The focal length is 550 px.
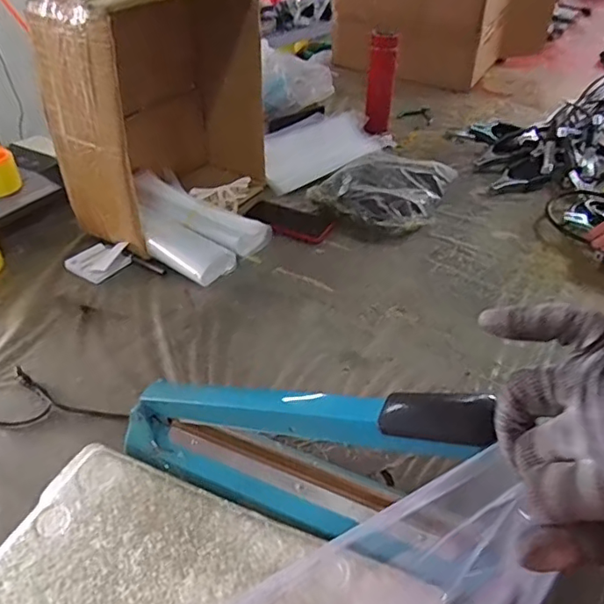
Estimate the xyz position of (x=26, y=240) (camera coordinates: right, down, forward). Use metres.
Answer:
(-0.506, -0.114, 1.007)

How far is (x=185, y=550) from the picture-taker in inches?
19.36

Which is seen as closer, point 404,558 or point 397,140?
point 404,558

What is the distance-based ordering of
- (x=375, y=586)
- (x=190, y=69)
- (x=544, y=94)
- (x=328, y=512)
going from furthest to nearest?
(x=544, y=94)
(x=190, y=69)
(x=328, y=512)
(x=375, y=586)

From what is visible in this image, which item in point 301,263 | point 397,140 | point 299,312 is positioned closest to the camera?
point 299,312

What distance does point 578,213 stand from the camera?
102.3cm

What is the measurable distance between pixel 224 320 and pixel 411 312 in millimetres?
286

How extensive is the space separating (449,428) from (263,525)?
0.212 metres

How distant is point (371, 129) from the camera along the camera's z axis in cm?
145.2

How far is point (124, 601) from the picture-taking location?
456mm

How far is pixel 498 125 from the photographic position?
134.6 cm

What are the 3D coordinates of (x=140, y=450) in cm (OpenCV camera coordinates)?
(-16.8, 15.5, 57.2)

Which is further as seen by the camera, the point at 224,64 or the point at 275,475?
the point at 224,64

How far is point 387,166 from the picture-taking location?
43.35 inches

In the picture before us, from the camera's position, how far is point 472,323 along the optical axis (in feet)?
2.706

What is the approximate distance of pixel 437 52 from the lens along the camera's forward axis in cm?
174.2

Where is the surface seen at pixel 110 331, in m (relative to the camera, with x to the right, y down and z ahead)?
(-0.279, 0.043, 0.798)

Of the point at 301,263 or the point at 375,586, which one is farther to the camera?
the point at 301,263

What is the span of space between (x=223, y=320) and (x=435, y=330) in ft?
1.035

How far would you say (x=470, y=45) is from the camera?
1683 millimetres

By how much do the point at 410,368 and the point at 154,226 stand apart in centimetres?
49.2

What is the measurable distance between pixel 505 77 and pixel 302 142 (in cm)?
102.8

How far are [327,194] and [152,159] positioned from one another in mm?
351
